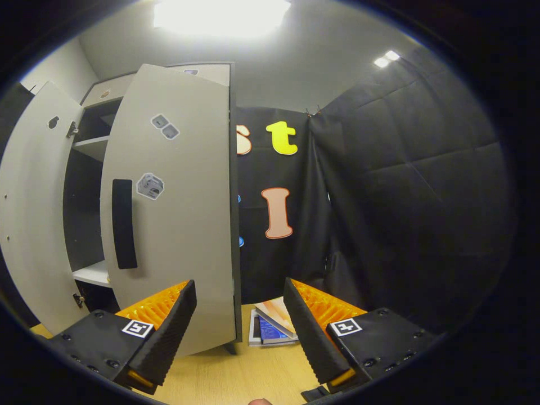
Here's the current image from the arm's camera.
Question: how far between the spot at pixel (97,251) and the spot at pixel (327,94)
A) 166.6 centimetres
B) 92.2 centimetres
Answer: A

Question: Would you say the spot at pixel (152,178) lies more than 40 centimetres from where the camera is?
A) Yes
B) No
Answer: B

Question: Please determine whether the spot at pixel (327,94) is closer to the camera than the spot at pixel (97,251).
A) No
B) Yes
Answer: A

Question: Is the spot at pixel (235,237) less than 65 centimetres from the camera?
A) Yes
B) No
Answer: A

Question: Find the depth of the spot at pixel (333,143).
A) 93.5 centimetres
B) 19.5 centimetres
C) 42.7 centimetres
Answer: A

